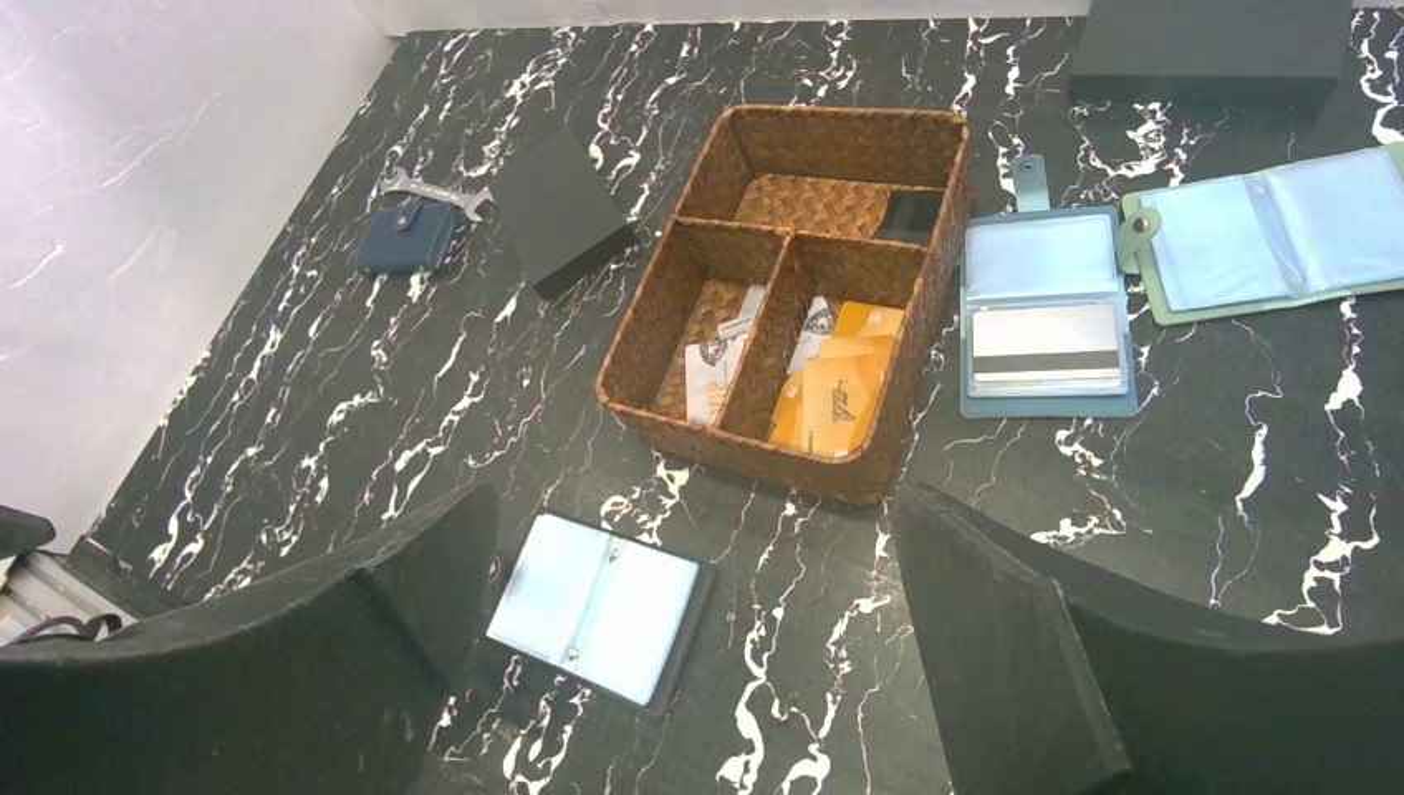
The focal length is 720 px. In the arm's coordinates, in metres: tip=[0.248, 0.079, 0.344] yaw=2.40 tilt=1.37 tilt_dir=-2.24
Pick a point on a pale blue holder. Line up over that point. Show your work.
Pale blue holder: pixel (1050, 280)
Spot straight below the gripper: (884, 680)
Gap right in the picture ≈ 0.146 m
Gap up in the picture ≈ 0.245 m
Picture right, in the arm's axes = (cos(yaw), sin(yaw)) = (cos(2.40), sin(2.40)) = (-0.737, 0.675)
Picture up, in the arm's axes = (-sin(yaw), cos(yaw)) = (-0.675, -0.737)
Move = gap right × picture right + gap up × picture up = 0.146 × (-0.737, 0.675) + 0.245 × (-0.675, -0.737) = (-0.273, -0.082) m
New position = tip + move = (0.248, 0.079) + (-0.273, -0.082) = (-0.025, -0.003) m
Length of the move = √((-0.273)² + (-0.082)²) = 0.285 m
Lined up before moving (within 0.02 m)? 0.285 ≥ 0.02, so no
